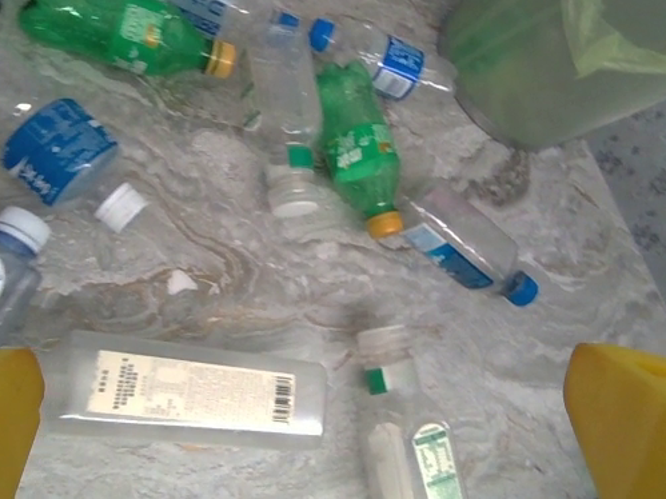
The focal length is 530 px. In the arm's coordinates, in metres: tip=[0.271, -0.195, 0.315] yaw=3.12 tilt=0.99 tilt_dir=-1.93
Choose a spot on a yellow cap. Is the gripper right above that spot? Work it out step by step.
Yellow cap: at (386, 224)
Where the gripper would land: (106, 416)
Gap right in the picture ≈ 0.208 m
Gap up in the picture ≈ 0.156 m
Picture right, in the arm's axes = (cos(yaw), sin(yaw)) = (cos(3.12), sin(3.12)) = (-1.000, 0.022)
Picture up, in the arm's axes = (-sin(yaw), cos(yaw)) = (-0.022, -1.000)
Move = gap right * picture right + gap up * picture up = 0.208 * (-1.000, 0.022) + 0.156 * (-0.022, -1.000) = (-0.211, -0.151) m
Target = tip + move = (0.271, -0.195) + (-0.211, -0.151) = (0.060, -0.346) m
Length of the move = sqrt((-0.211)^2 + (-0.151)^2) = 0.259 m
Lined up (within 0.02 m)? 0.259 >= 0.02, so no
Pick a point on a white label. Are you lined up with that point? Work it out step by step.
White label: at (140, 386)
Where the gripper would land: (106, 416)
Gap right in the picture ≈ 0.017 m
Gap up in the picture ≈ 0.016 m
Picture right, in the arm's axes = (cos(yaw), sin(yaw)) = (cos(3.12), sin(3.12)) = (-1.000, 0.022)
Picture up, in the arm's axes = (-sin(yaw), cos(yaw)) = (-0.022, -1.000)
Move = gap right * picture right + gap up * picture up = 0.017 * (-1.000, 0.022) + 0.016 * (-0.022, -1.000) = (-0.017, -0.016) m
Target = tip + move = (0.271, -0.195) + (-0.017, -0.016) = (0.254, -0.211) m
Length of the move = sqrt((-0.017)^2 + (-0.016)^2) = 0.023 m
Lined up (within 0.02 m)? 0.023 >= 0.02, so no
